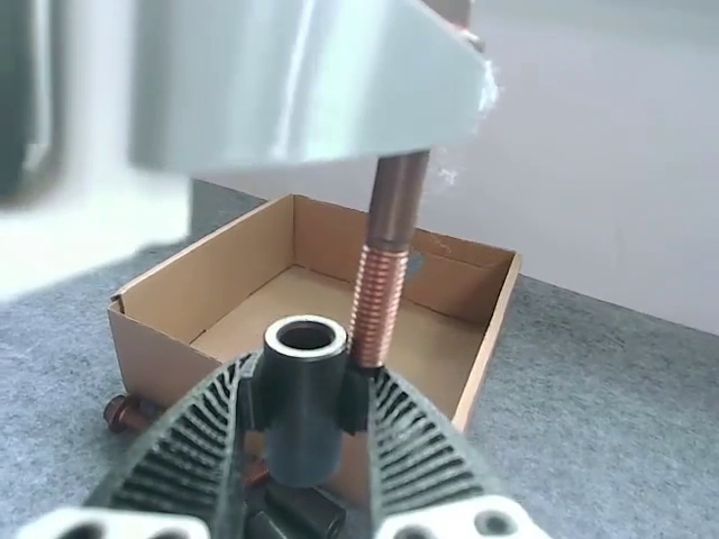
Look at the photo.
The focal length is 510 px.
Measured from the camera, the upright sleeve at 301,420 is 0.11 m away.
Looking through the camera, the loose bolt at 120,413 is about 0.27 m away.
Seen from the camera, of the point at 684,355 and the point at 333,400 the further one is the point at 684,355.
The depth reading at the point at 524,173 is 0.42 m.
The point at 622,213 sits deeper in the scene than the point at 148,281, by 0.12 m.
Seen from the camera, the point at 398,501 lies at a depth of 0.08 m.
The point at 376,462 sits 0.09 m from the camera.
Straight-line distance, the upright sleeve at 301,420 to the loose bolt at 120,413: 0.19 m.
